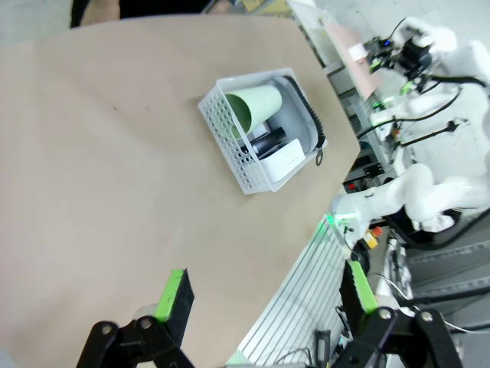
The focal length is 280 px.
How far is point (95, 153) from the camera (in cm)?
34.1
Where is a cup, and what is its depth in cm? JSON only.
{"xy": [256, 103], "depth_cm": 48.0}
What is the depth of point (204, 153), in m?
0.482
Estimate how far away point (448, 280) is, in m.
2.007
